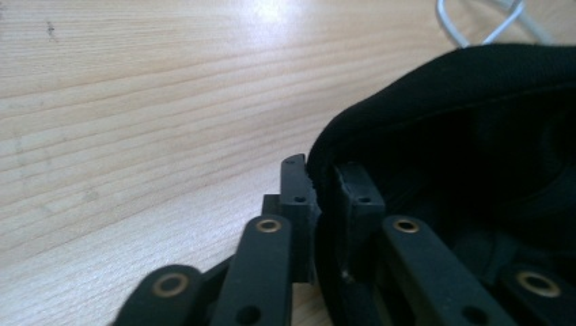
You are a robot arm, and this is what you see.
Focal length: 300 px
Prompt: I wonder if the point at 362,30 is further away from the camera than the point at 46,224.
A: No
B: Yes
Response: B

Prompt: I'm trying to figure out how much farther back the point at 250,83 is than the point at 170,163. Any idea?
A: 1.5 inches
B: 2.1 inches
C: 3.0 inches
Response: A

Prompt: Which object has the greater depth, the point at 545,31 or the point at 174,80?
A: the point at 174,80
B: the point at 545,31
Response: B

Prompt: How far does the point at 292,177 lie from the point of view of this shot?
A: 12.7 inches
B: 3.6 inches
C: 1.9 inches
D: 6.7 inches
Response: B

